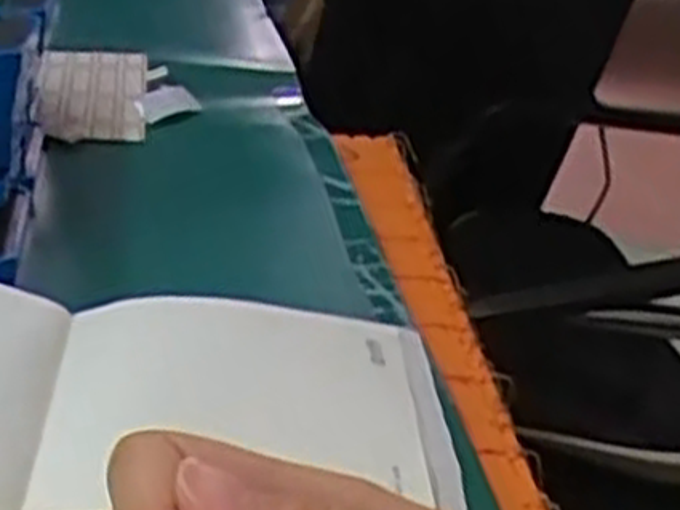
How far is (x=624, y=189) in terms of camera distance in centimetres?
145.4

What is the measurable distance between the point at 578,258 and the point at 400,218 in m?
0.925

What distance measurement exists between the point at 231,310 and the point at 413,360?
67 millimetres

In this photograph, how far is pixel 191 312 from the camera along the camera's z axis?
0.423m

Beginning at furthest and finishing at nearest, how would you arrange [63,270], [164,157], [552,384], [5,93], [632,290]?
1. [552,384]
2. [632,290]
3. [164,157]
4. [63,270]
5. [5,93]

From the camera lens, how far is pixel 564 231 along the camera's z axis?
145.5cm

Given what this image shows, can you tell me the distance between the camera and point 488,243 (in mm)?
1408

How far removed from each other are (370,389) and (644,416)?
81.3 cm

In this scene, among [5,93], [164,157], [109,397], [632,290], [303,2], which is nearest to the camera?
[109,397]

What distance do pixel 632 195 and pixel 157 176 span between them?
0.928m

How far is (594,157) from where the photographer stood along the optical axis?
143.4 centimetres

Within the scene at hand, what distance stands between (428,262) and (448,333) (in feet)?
0.199

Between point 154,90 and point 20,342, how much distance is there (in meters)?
0.323

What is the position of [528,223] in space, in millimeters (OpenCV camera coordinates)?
(216, -36, 1449)

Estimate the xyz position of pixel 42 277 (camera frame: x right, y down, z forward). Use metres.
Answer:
(-0.139, 0.010, 0.549)

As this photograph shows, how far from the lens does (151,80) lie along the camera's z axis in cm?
69.8

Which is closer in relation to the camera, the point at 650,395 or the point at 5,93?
the point at 5,93

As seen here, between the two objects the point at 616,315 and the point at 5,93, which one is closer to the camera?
the point at 5,93

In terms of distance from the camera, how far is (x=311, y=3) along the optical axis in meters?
1.770

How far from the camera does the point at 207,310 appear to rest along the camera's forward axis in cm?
42.6

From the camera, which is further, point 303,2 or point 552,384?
point 303,2

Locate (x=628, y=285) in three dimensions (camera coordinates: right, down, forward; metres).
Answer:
(0.199, 0.022, 0.878)

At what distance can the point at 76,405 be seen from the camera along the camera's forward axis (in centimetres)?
36.4
